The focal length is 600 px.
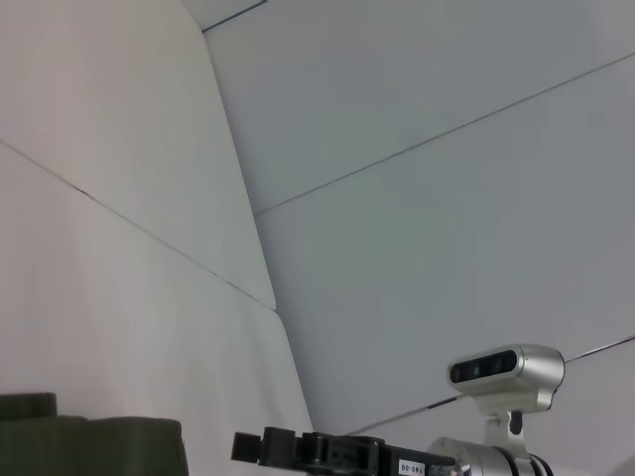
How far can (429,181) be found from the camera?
92.1 cm

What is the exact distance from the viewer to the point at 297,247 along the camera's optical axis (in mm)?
957

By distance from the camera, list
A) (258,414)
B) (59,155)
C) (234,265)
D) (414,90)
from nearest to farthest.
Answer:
(59,155) < (258,414) < (234,265) < (414,90)

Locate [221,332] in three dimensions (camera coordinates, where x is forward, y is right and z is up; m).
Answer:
(0.661, -0.097, -0.099)

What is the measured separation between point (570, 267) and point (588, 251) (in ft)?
0.11

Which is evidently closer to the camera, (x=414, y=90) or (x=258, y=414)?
(x=258, y=414)

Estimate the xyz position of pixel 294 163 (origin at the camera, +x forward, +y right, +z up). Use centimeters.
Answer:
(99.7, -2.8, 13.0)

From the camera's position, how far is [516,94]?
36.03 inches

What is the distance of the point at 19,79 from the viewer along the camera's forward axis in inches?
18.34

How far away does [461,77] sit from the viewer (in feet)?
3.11

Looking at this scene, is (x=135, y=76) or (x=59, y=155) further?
(x=135, y=76)

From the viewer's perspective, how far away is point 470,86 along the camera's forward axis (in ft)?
3.08

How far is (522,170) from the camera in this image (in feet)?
2.90

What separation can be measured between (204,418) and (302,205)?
1.606 ft

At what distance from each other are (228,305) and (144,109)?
0.25 m

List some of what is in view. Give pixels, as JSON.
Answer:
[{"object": "green cloth", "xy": [90, 447]}]

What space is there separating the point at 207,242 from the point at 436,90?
460mm

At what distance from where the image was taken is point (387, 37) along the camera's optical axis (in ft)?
3.28
